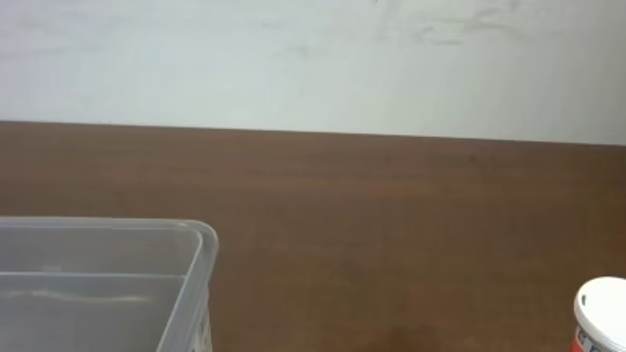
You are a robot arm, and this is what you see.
the spot at pixel (214,154) camera range ... 58 cm
the spot at pixel (310,286) camera depth ... 38 cm
sensor-to-spot at pixel (299,162) distance ... 56 cm
the spot at pixel (390,310)-to-spot at pixel (556,131) depth gap ... 25 cm
the spot at pixel (434,327) distance from viewpoint ... 33 cm
Euclidean distance the spot at pixel (434,327) to the spot at pixel (310,286) ... 10 cm
point-to-point distance the spot at pixel (214,154)–the spot at pixel (362,153) ... 17 cm
the spot at pixel (362,153) z distance from camera ... 58 cm
